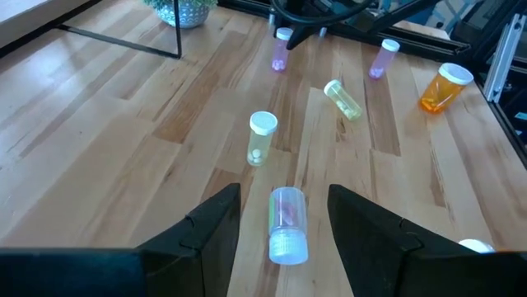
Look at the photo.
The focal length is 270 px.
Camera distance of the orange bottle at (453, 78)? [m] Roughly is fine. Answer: Looks like 0.38m.
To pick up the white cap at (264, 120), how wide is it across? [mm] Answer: About 26mm, judging by the image.
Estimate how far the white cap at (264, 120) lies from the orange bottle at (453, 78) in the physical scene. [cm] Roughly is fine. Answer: I get 30cm.
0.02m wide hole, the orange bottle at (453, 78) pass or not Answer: No.
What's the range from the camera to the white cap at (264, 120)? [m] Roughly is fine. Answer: 0.26m or so.
